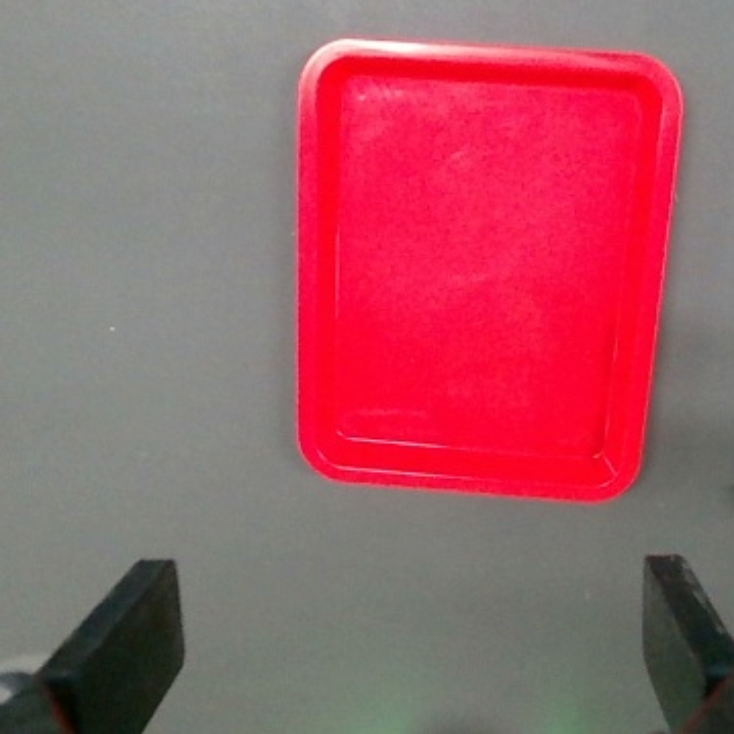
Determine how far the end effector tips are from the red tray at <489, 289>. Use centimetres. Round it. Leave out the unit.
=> 45
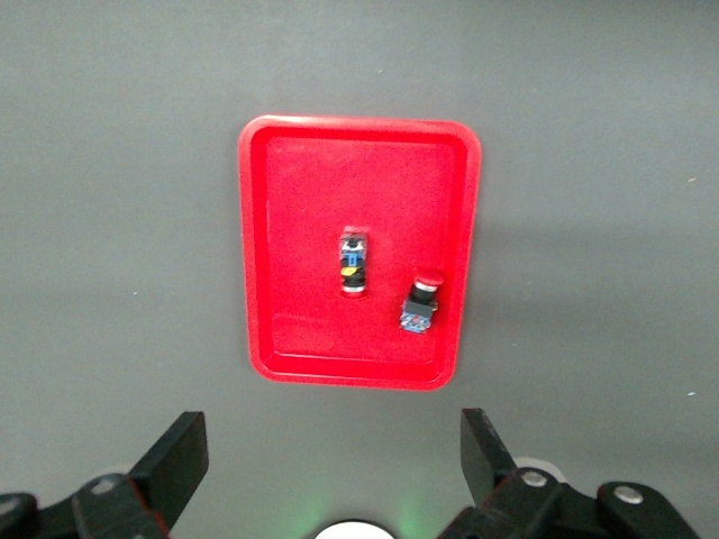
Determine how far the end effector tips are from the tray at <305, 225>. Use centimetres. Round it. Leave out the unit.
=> 39
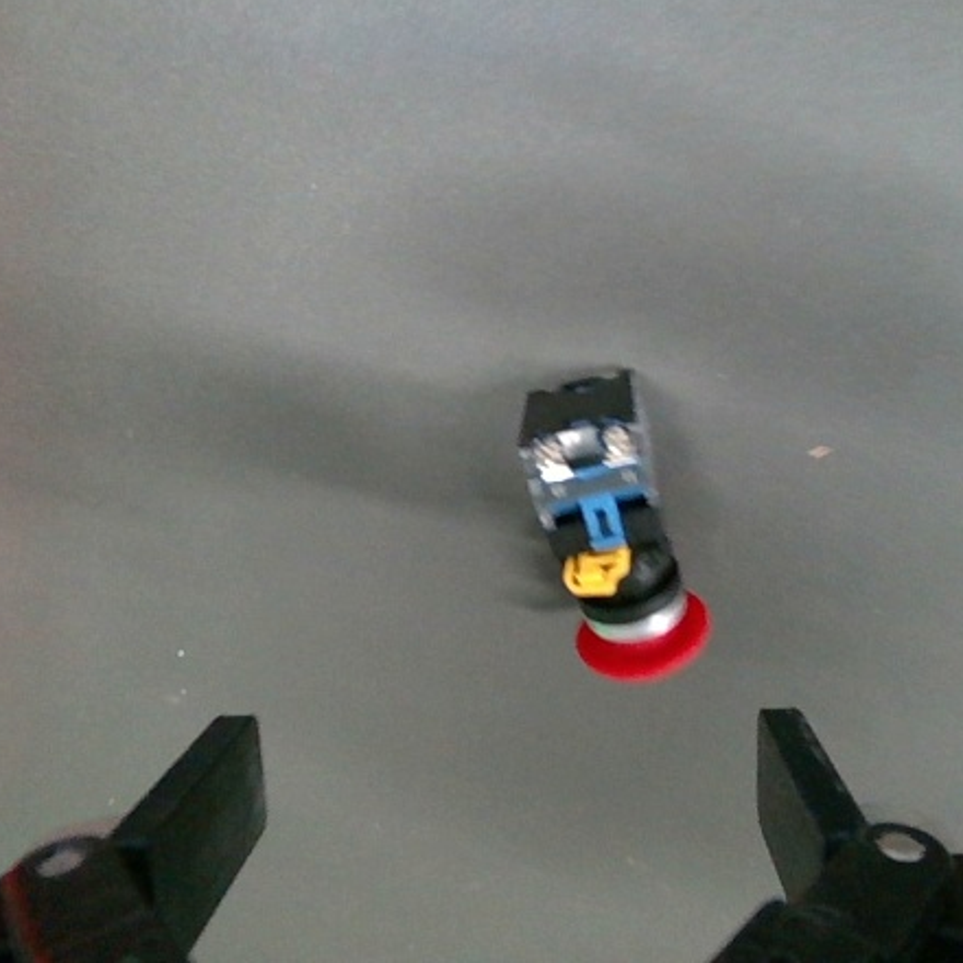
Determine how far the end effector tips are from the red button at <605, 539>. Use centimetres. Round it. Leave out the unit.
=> 6
